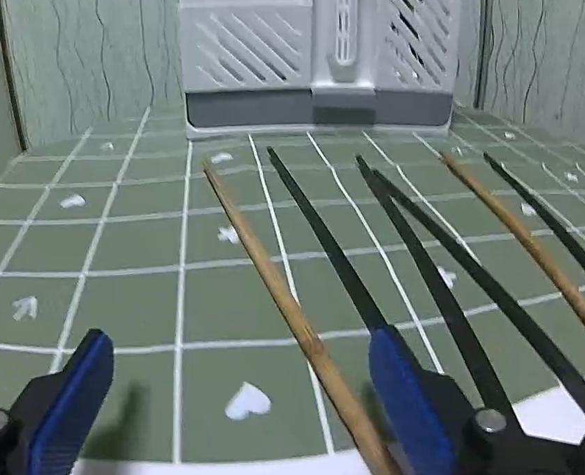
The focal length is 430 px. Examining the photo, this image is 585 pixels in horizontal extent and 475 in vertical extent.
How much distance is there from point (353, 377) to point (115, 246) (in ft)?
0.445

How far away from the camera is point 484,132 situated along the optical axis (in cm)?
39.3

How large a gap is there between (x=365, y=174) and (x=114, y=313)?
18.6 centimetres

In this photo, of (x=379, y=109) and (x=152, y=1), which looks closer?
(x=379, y=109)

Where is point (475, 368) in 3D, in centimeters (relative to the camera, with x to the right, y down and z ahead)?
(7.2, 5.0, 15.0)

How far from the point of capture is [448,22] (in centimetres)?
31.4

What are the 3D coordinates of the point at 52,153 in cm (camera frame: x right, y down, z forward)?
(-19.7, -7.0, 30.8)

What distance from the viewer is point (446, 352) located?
6.19 inches

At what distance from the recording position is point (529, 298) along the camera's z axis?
18.4 centimetres

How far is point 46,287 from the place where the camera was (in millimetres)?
175

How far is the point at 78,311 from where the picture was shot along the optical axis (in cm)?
16.6

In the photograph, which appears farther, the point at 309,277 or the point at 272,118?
the point at 272,118

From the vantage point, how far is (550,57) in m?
0.608

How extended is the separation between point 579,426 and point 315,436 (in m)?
0.102

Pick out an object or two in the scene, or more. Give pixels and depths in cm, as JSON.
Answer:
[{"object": "green checked tablecloth", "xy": [115, 256], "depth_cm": 20.1}, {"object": "white slotted utensil holder", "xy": [319, 41], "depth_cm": 31.7}, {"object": "wooden chopstick", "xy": [302, 325], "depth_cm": 16.6}]

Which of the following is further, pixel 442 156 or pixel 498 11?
pixel 498 11

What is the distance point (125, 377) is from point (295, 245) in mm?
106

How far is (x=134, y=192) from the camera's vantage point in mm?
258
